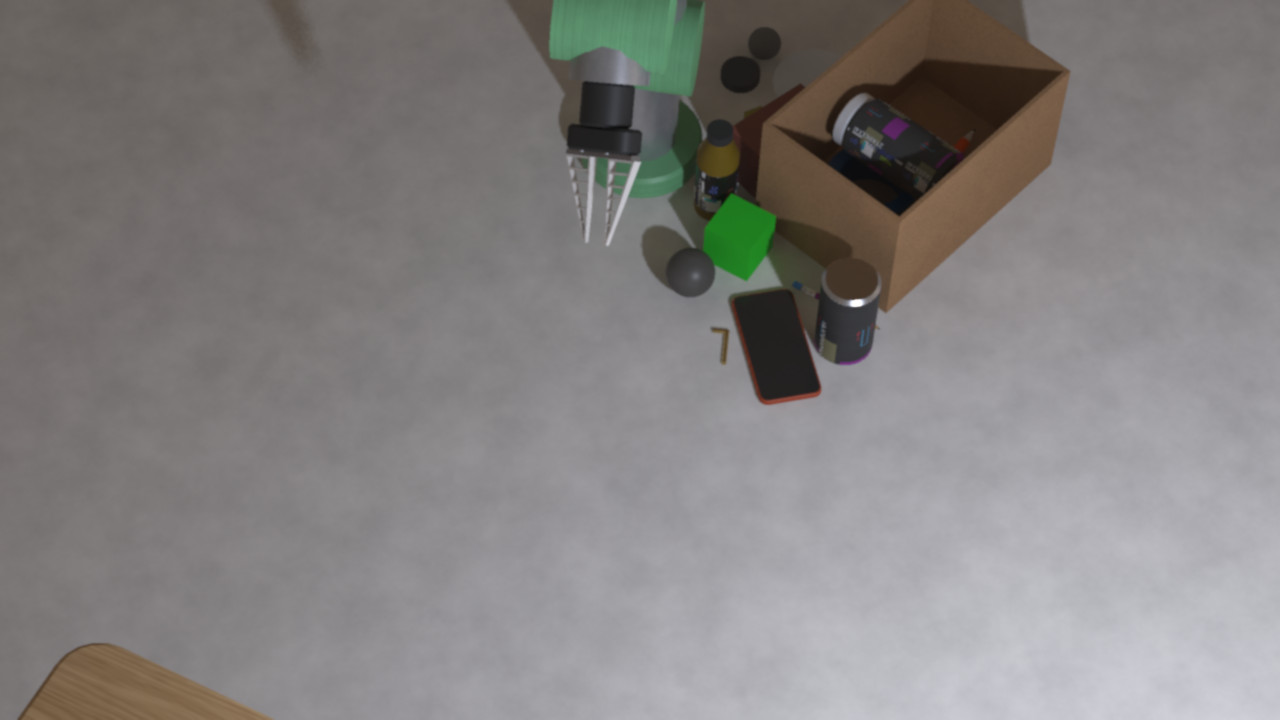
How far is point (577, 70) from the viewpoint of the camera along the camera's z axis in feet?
10.972

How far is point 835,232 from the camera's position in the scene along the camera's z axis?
3.662 metres

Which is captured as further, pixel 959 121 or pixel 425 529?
pixel 959 121

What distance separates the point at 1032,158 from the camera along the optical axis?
3.761 metres

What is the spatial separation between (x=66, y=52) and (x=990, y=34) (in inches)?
43.13

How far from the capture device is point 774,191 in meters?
3.701

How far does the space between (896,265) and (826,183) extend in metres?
0.121

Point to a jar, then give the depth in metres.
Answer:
(894, 145), 3.680 metres

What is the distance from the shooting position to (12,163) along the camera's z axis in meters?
3.781

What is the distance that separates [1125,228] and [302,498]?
1007mm

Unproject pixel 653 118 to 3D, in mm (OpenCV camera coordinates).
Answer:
(15, -275, 3702)

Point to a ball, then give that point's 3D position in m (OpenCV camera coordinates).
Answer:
[690,272], at (0.057, -0.098, 3.654)

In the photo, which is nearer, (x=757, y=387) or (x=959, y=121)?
(x=757, y=387)

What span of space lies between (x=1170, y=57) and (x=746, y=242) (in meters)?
0.622

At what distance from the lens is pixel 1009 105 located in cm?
380.0

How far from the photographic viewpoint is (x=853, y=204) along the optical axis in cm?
359.8

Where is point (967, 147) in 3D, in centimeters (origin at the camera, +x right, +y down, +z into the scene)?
(38.6, -25.0, 383.1)

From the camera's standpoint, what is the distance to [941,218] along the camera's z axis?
3647mm
